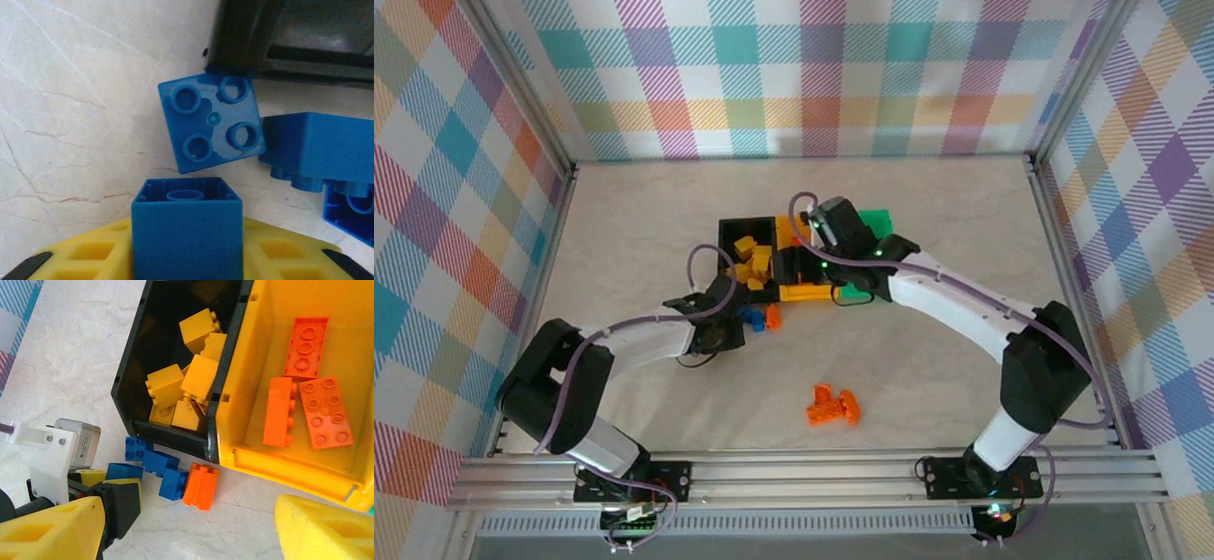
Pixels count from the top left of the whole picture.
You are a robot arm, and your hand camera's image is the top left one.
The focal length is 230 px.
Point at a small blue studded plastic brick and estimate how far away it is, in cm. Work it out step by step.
Pixel: (187, 224)
Opposite edges: (132, 228), (242, 228)
Span in pixels = 242 - 132 = 110 px
True span ~ 3.1 cm
Depth = focal length * true span / span in pixels = 230 * 3.1 / 110 = 6.5 cm
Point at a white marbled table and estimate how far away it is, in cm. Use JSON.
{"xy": [70, 116], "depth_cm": 9.1}
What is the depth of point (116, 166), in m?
0.094
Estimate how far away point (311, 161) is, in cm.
6.7
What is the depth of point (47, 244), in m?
0.093
